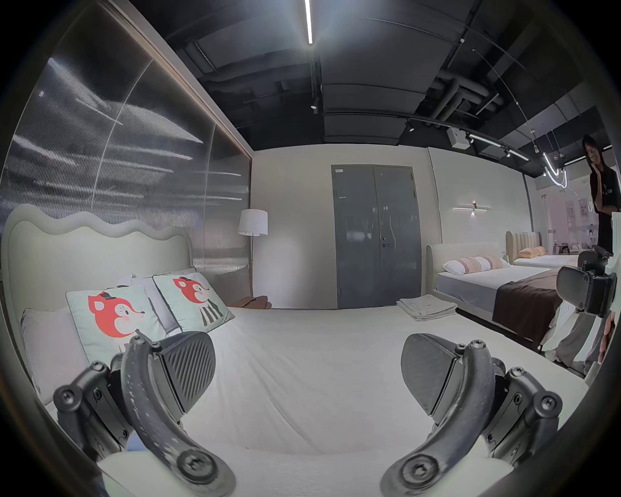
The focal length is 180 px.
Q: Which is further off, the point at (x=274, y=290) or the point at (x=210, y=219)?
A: The point at (x=274, y=290).
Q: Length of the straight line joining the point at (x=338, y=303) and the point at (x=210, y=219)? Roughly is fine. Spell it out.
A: Seven feet.
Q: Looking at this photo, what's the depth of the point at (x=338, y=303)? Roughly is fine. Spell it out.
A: Nine feet.
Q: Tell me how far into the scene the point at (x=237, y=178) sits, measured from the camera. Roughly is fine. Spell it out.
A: Eight feet.
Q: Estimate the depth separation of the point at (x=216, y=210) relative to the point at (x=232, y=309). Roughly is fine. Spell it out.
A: Two feet.
